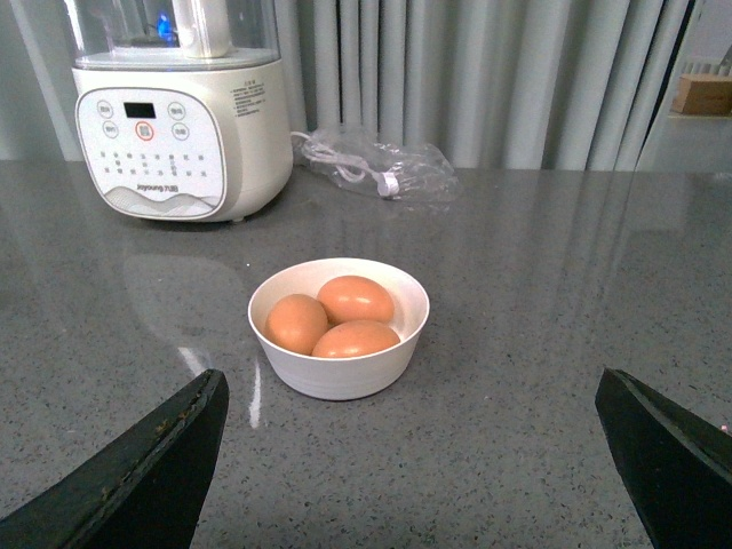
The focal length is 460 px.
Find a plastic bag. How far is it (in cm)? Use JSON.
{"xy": [361, 165], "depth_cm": 61.2}
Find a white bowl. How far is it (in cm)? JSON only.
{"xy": [361, 376], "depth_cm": 26.8}
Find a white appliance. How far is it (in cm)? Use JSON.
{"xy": [184, 128], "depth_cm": 43.3}
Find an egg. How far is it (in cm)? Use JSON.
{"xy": [355, 337], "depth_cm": 27.4}
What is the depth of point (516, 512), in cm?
22.4
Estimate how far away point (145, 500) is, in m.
0.070
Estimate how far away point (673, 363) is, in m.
0.320
